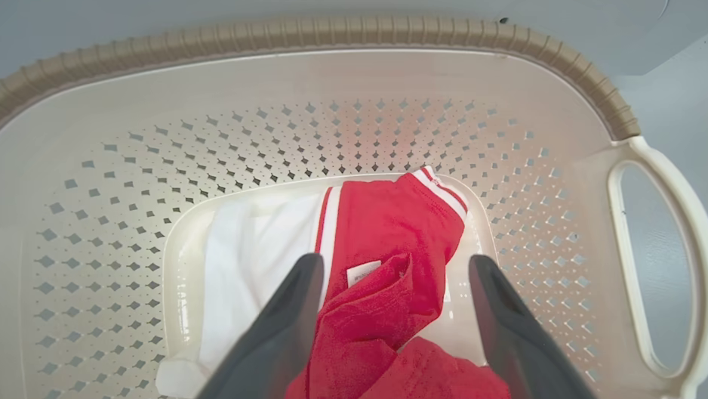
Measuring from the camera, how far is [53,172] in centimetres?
17.8

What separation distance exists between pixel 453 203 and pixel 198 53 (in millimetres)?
162

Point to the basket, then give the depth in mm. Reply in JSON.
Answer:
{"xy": [297, 33], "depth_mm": 149}

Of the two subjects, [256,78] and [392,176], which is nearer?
[256,78]

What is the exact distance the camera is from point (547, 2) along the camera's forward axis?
189 mm

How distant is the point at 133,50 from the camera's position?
146mm

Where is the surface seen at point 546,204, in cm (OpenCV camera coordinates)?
(9.8, 0.3, 17.9)

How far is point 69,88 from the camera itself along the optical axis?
0.151 m

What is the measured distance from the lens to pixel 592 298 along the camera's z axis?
15.6 centimetres

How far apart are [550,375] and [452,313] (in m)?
0.191

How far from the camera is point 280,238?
267mm

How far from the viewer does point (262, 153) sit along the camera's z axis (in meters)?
0.230

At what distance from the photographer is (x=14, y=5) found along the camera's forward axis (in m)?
0.179

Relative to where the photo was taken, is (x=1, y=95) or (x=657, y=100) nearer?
(x=1, y=95)

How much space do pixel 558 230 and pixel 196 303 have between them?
23.4cm

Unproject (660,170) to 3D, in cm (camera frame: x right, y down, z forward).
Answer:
(11.0, -1.1, 11.9)

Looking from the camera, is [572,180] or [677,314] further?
[677,314]

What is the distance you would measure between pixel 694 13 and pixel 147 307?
1.291 ft

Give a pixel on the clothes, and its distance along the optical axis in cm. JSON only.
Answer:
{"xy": [388, 226], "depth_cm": 22.8}
